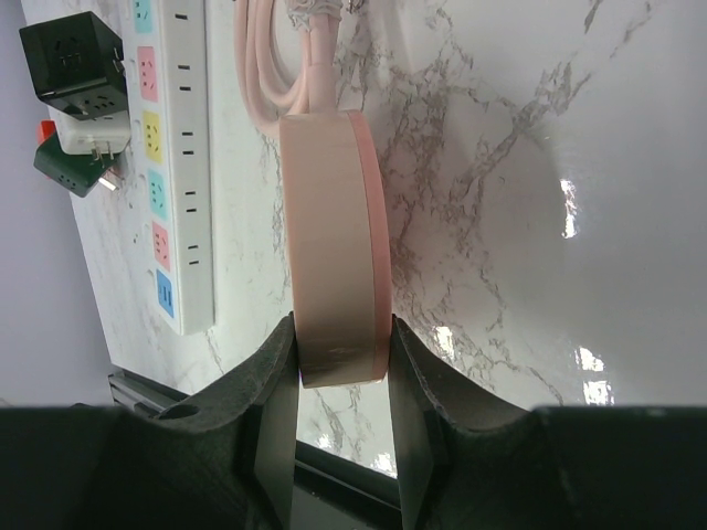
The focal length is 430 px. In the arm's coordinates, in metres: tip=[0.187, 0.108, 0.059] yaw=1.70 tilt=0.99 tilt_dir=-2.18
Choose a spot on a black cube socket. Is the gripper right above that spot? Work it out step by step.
Black cube socket: at (72, 52)
Spot straight below the gripper: (437, 293)
Offset right in the picture: about -0.316 m
Offset up in the picture: about 0.134 m
Picture right, in the arm's axes = (cos(yaw), sin(yaw)) = (cos(1.70), sin(1.70)) = (-0.129, 0.992)
Picture up, in the arm's axes = (-sin(yaw), cos(yaw)) = (-0.992, -0.129)
Move = offset right * picture right + offset up * picture up = -0.316 * (-0.129, 0.992) + 0.134 * (-0.992, -0.129) = (-0.092, -0.331) m
New position = tip + move = (0.187, 0.108) + (-0.092, -0.331) = (0.095, -0.223) m
Length of the move = sqrt((-0.092)^2 + (-0.331)^2) = 0.344 m
Lined up (within 0.02 m)? 0.344 >= 0.02, so no
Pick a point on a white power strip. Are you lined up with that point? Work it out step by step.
White power strip: at (162, 30)
Spot straight below the gripper: (437, 293)
Offset right in the picture: about -0.193 m
Offset up in the picture: about 0.131 m
Picture right, in the arm's axes = (cos(yaw), sin(yaw)) = (cos(1.70), sin(1.70)) = (-0.129, 0.992)
Picture up, in the arm's axes = (-sin(yaw), cos(yaw)) = (-0.992, -0.129)
Move = offset right * picture right + offset up * picture up = -0.193 * (-0.129, 0.992) + 0.131 * (-0.992, -0.129) = (-0.105, -0.208) m
New position = tip + move = (0.187, 0.108) + (-0.105, -0.208) = (0.082, -0.100) m
Length of the move = sqrt((-0.105)^2 + (-0.208)^2) = 0.233 m
Lined up (within 0.02 m)? 0.233 >= 0.02, so no
